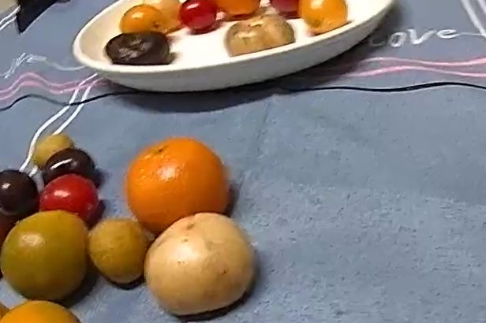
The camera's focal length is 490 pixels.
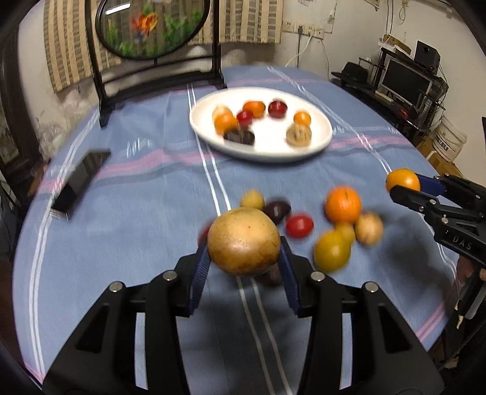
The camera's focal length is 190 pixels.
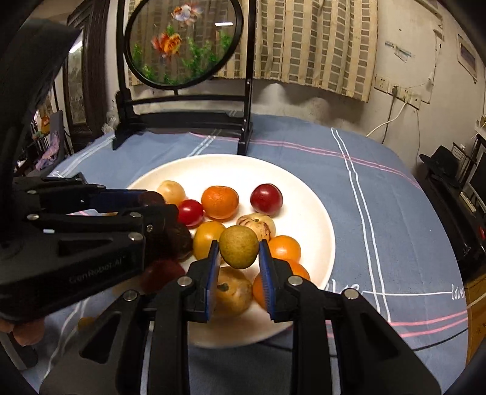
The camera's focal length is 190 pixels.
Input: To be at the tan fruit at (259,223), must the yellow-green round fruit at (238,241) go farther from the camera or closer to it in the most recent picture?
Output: Farther.
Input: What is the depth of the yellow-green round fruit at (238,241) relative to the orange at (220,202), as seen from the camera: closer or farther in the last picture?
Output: Closer.
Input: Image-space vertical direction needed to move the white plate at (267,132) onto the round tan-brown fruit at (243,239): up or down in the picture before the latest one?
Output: Down.
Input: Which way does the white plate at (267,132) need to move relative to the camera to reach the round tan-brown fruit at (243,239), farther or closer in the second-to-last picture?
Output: Closer.
